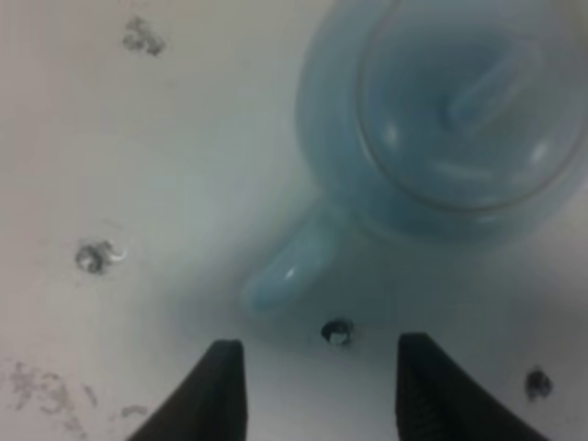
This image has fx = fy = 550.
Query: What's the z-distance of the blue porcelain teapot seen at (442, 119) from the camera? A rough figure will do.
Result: 18 cm
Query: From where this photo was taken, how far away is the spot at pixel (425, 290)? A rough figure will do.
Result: 19 cm
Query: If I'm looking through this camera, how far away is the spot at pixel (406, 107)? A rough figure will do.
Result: 18 cm
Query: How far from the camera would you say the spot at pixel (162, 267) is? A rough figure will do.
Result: 18 cm
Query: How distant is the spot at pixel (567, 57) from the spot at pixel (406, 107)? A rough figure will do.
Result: 6 cm
